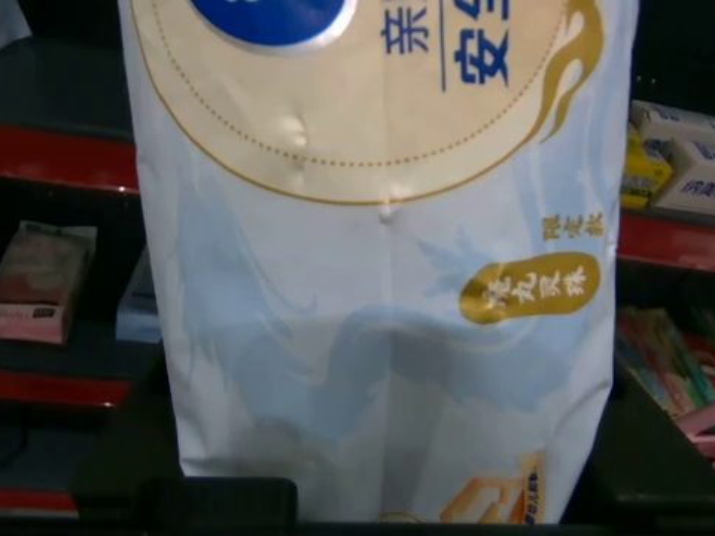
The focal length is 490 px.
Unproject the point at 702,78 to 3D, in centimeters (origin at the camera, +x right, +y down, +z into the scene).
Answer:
(47.6, -26.3, 69.6)

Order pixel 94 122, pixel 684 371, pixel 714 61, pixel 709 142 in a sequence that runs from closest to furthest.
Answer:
pixel 94 122 → pixel 709 142 → pixel 714 61 → pixel 684 371

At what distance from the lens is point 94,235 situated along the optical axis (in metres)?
0.77

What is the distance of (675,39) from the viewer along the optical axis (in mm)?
661

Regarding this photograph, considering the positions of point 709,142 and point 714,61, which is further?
point 714,61

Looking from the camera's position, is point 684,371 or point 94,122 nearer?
point 94,122

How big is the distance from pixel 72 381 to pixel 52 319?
9.4cm

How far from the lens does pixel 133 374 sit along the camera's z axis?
679 millimetres

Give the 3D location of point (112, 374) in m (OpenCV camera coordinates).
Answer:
(-0.353, 0.153, 0.674)

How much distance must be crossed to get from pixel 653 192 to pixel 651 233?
0.123ft

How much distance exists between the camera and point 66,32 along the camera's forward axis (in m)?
0.46

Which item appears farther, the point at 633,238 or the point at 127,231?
the point at 127,231

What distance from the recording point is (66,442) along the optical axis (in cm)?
93.0

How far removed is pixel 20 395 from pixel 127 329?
0.17m

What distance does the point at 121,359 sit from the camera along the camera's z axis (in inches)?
27.14

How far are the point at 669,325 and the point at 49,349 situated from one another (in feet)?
3.47

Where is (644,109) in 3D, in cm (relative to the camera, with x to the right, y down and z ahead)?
(28.3, -15.7, 49.5)

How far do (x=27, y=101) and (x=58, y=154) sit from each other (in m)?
0.05

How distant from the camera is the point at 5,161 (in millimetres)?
365

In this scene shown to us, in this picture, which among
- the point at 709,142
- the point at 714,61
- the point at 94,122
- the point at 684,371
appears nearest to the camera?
the point at 94,122

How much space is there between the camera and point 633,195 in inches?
17.60

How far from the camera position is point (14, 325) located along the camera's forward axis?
0.65 meters

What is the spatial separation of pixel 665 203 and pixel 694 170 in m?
0.04
